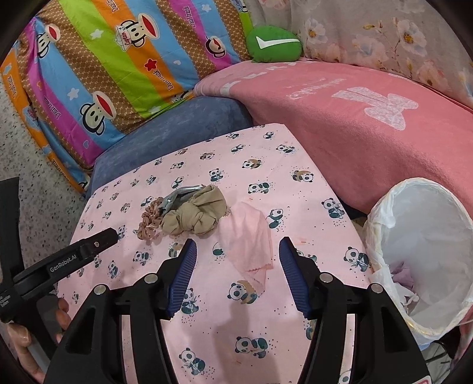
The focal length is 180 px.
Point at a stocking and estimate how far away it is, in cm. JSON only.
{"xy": [197, 214], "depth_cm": 24.5}
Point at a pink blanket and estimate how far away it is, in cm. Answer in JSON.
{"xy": [369, 118], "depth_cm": 27.8}
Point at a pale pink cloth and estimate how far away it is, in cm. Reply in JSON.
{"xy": [247, 236], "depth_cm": 23.7}
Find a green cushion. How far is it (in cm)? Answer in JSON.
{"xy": [273, 44], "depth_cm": 79.8}
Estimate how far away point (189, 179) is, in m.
0.358
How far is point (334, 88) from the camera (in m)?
0.410
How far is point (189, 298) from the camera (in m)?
0.200
